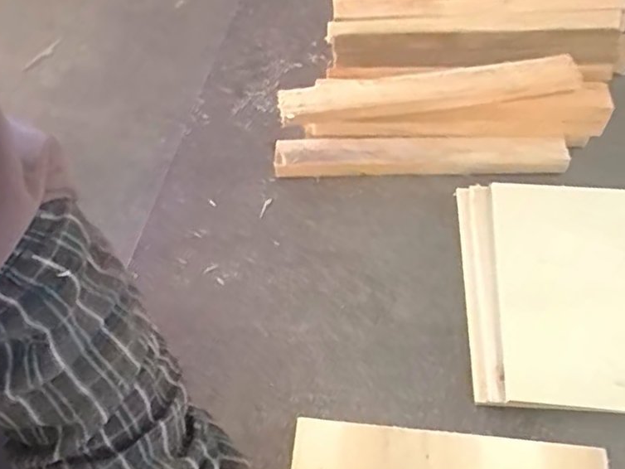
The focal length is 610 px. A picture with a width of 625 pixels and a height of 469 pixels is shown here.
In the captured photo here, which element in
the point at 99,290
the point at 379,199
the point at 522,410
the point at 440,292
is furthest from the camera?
the point at 379,199

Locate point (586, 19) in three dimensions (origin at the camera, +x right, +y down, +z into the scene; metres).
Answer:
(0.288, -0.226, 0.661)

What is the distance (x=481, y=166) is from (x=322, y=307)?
0.768ft

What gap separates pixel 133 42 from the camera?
1988 mm

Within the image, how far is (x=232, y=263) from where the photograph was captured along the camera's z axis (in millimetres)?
595

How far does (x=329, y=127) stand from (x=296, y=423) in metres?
0.318

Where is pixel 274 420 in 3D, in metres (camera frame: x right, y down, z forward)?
(-0.031, 0.154, 0.496)

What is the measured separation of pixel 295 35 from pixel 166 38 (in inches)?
50.07

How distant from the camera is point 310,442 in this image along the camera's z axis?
0.454 m

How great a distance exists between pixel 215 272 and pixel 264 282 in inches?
2.03

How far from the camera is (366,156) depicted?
0.649 meters

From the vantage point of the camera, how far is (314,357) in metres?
0.528

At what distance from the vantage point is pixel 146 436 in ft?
1.048

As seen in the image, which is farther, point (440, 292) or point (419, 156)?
point (419, 156)

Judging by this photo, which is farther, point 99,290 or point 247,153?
point 247,153

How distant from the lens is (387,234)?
1.959ft

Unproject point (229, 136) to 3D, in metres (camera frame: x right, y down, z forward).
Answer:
(-0.096, -0.112, 0.706)

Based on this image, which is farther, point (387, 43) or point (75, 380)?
point (387, 43)

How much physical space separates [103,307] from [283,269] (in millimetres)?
295

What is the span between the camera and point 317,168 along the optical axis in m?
0.644

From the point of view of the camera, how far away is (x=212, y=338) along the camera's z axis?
54.9cm

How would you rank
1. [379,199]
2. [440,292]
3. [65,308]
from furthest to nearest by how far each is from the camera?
1. [379,199]
2. [440,292]
3. [65,308]

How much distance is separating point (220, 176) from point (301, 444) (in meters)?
0.322
